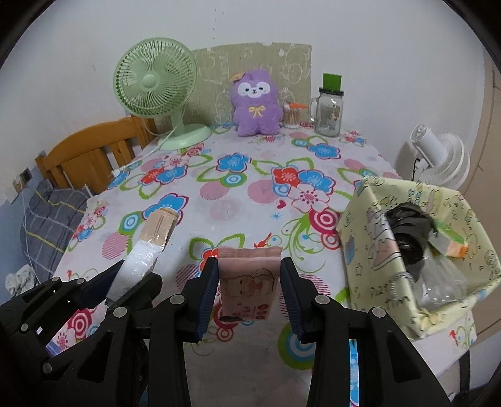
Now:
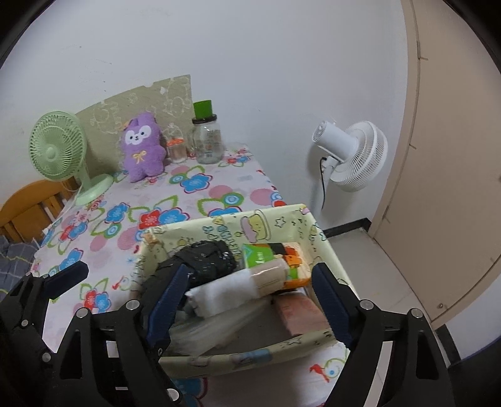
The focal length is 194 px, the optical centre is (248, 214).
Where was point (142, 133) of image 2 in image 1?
[261, 88]
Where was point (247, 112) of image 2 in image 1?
[359, 97]
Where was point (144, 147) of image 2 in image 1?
[263, 103]
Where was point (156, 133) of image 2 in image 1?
[275, 92]
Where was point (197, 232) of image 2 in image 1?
[402, 194]
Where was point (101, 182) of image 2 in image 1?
[196, 130]
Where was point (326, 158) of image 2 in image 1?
[419, 159]
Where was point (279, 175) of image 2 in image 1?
hidden
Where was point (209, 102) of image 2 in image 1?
[339, 77]
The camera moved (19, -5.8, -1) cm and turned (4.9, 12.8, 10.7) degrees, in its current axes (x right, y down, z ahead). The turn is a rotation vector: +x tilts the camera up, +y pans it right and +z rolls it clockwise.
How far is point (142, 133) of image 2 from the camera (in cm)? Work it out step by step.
Match in image 1: (261, 88)
Lens distortion: too large to triangulate
Depth ≈ 48.5 cm
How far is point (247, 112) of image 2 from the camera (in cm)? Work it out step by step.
Match in image 1: (359, 97)
Lens distortion: too large to triangulate
Depth ≈ 61.4 cm
